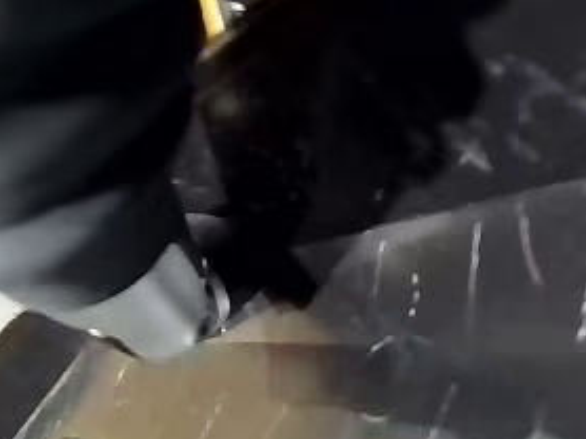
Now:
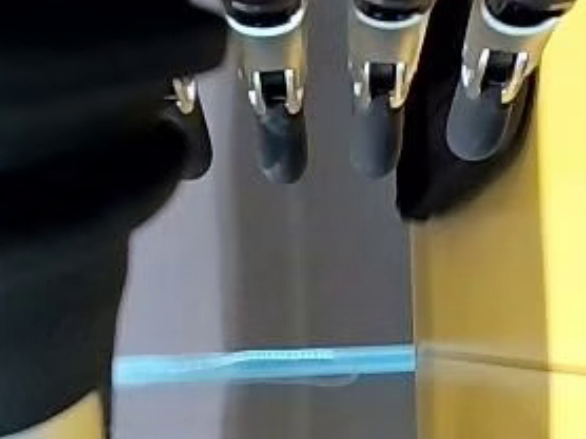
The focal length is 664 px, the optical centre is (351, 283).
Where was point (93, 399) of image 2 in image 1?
on the gripper
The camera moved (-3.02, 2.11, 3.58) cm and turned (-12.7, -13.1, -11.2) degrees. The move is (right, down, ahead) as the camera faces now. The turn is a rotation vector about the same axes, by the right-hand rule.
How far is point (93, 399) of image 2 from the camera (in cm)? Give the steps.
Match in image 1: it moves with the camera, so can't triangulate
Depth by eye ≈ 7.5 cm
